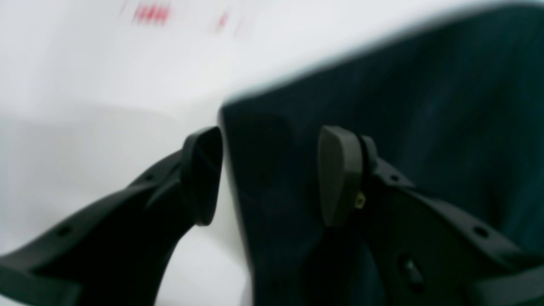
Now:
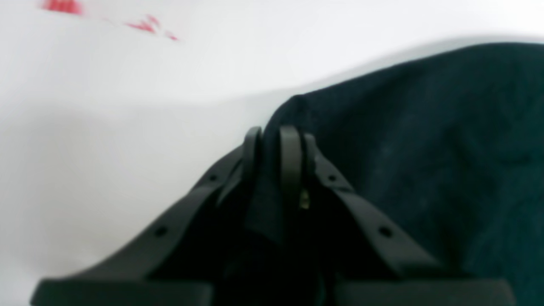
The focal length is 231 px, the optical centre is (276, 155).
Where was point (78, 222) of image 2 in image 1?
hidden
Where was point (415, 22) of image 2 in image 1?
out of view
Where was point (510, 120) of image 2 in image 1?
out of view
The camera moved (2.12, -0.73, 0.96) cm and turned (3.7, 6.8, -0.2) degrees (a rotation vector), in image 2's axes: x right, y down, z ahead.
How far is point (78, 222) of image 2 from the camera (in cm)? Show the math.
In image 1: hidden, so can't triangulate
Estimated depth ≈ 13.4 cm
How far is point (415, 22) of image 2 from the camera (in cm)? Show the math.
In image 1: out of view, so can't triangulate
Estimated depth ≈ 15.2 cm
